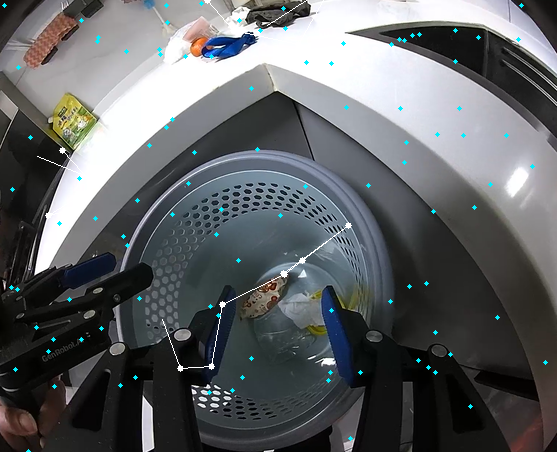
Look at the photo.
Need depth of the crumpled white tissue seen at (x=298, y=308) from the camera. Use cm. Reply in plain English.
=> 34.9 cm or so.
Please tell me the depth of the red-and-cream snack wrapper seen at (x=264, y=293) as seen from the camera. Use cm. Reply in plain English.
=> 38.0 cm.
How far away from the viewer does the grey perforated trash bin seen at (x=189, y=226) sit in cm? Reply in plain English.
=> Its depth is about 26.0 cm.
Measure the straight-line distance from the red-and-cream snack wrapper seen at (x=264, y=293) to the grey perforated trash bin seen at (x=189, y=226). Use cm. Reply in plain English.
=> Straight line: 18.8 cm.
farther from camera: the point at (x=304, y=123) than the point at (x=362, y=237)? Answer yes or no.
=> yes
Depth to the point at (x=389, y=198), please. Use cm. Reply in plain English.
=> 15.6 cm.
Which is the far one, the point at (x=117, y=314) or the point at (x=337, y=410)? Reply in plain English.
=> The point at (x=117, y=314) is farther.
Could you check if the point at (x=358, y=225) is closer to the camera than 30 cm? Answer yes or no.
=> yes
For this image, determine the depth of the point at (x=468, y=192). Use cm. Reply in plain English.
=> Approximately 6.5 cm.
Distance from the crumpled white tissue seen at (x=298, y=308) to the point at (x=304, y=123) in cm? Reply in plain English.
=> Somewhere around 27.6 cm.
